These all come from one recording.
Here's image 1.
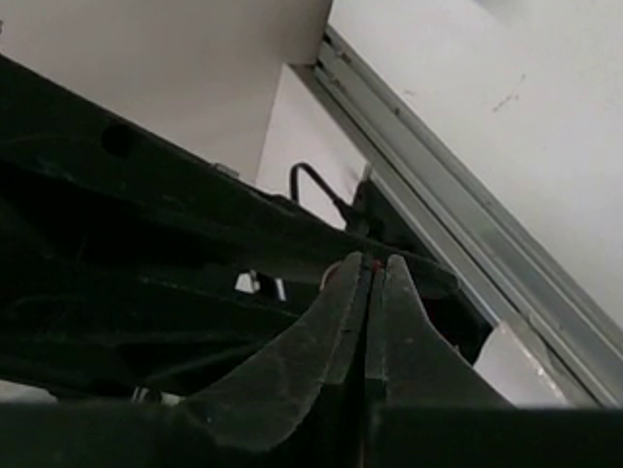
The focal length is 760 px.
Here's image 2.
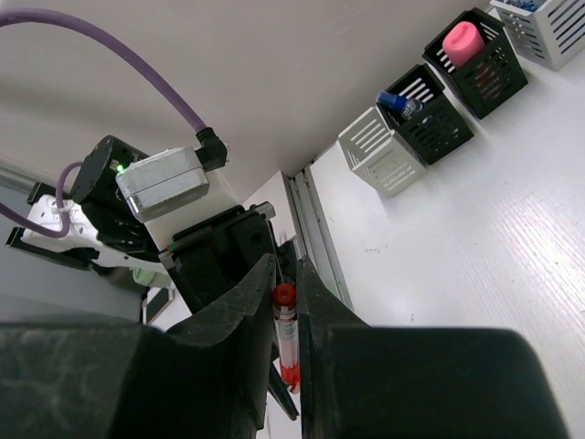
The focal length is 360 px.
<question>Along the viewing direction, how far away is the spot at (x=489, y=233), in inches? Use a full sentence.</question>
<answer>The distance between the lens and the spot at (x=489, y=233) is 17.7 in.</answer>
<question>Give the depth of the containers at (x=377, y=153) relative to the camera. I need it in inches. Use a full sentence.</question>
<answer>In this image, the depth of the containers at (x=377, y=153) is roughly 19.6 in.</answer>
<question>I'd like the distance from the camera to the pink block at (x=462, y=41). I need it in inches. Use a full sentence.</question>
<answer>Relative to the camera, the pink block at (x=462, y=41) sits at a depth of 17.1 in.</answer>
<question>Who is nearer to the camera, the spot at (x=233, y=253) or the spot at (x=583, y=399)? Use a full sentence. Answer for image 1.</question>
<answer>Comparing the spot at (x=233, y=253) with the spot at (x=583, y=399), the nearer to the camera is the spot at (x=233, y=253).</answer>
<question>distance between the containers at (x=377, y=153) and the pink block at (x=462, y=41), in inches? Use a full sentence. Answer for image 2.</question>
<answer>The pink block at (x=462, y=41) lies at a distance from the containers at (x=377, y=153) of about 6.6 in.</answer>
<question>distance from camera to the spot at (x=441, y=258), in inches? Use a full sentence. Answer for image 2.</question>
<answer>The depth at the spot at (x=441, y=258) is 19.0 in.</answer>
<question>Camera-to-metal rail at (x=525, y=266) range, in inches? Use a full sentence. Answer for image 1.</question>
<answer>The distance from the camera to the metal rail at (x=525, y=266) is 20.7 in.</answer>
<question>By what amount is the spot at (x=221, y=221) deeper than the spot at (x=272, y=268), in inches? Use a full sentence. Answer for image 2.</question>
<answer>The difference in camera distance, the spot at (x=221, y=221) minus the spot at (x=272, y=268), is 4.1 in.</answer>
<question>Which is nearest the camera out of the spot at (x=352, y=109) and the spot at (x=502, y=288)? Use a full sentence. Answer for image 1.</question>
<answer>Weighing the spot at (x=352, y=109) against the spot at (x=502, y=288) for camera distance, the nearer is the spot at (x=502, y=288).</answer>
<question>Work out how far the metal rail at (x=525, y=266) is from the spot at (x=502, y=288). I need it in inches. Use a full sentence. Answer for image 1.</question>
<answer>The estimated distance from the spot at (x=502, y=288) to the metal rail at (x=525, y=266) is 1.3 in.</answer>
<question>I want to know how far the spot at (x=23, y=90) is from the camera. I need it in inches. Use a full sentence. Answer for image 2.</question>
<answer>The estimated depth of the spot at (x=23, y=90) from the camera is 22.7 in.</answer>
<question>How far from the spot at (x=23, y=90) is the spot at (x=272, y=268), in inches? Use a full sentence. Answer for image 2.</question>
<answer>The distance from the spot at (x=272, y=268) to the spot at (x=23, y=90) is 26.2 in.</answer>
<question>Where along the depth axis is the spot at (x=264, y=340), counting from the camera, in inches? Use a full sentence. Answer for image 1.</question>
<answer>The spot at (x=264, y=340) is at a depth of 6.6 in.</answer>
